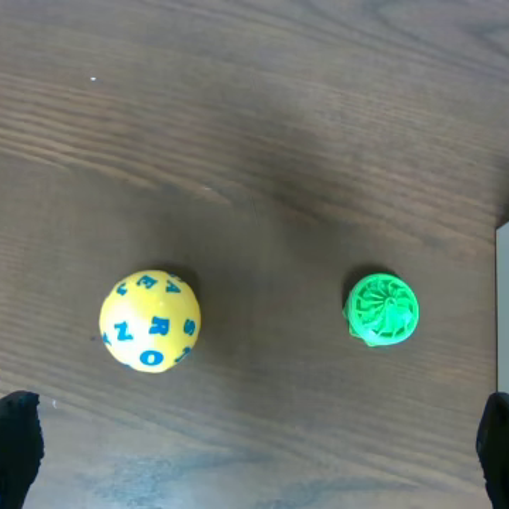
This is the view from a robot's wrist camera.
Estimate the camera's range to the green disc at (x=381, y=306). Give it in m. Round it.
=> About 0.33 m.
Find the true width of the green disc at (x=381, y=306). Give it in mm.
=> About 51 mm.
